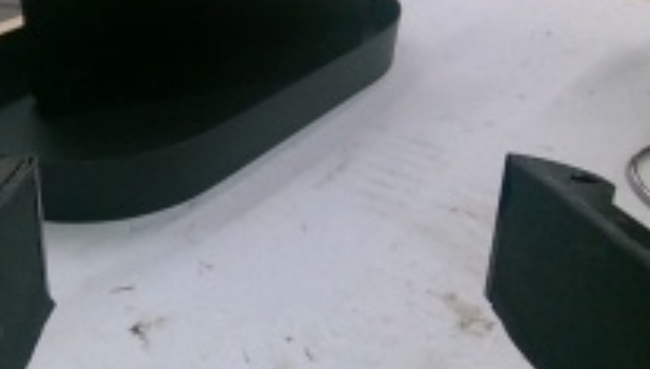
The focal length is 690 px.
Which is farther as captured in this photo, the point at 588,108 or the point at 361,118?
the point at 588,108

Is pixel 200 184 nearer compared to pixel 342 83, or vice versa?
pixel 200 184

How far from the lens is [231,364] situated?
0.223 m

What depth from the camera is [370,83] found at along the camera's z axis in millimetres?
402

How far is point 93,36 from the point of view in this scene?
12.90 inches

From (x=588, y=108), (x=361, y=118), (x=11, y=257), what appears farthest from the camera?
(x=588, y=108)

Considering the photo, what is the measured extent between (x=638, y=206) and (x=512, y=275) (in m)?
0.238

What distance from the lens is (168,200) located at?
0.940ft

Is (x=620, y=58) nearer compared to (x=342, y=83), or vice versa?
(x=342, y=83)

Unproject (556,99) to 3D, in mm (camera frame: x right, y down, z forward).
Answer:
(126, -47, 407)

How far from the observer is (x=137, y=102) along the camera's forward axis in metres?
0.361

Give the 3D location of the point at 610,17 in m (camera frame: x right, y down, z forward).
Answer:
(0.196, -0.117, 0.521)

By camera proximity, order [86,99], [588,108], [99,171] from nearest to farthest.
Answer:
1. [99,171]
2. [86,99]
3. [588,108]

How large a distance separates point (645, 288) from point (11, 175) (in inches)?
3.07

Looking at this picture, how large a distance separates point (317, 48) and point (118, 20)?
0.120 metres

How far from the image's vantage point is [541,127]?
378 millimetres

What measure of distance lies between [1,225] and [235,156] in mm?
229

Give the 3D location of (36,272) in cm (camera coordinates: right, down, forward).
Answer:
(-4.1, 1.3, 9.2)

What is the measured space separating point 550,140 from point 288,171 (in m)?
0.137

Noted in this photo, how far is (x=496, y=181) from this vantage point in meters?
0.331

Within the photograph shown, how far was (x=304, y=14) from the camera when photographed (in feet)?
1.253

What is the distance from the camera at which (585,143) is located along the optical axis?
1.202 ft

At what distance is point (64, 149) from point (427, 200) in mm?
171
